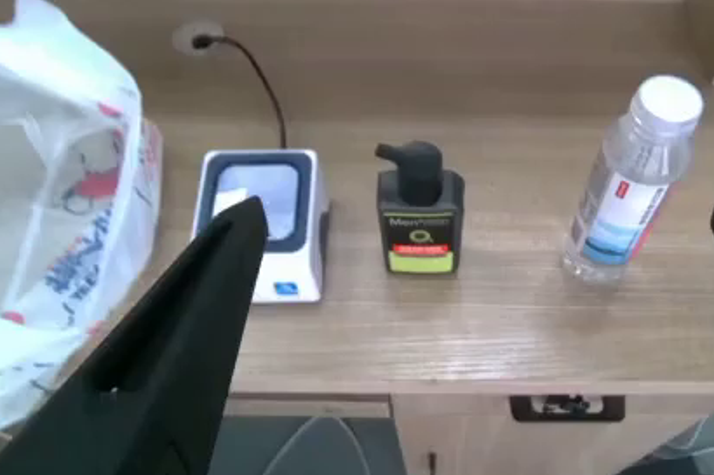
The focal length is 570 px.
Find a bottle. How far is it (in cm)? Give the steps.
Location: (418, 188)
Opposite edges: (378, 207), (462, 207)
Size in pixels = 462 - 378 = 84 px
True size: about 6.2 cm
Depth = focal length * true size / size in pixels = 570 * 6.2 / 84 = 42.1 cm
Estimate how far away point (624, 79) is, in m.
0.627
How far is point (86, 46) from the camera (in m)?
0.504
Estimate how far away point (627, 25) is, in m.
0.673
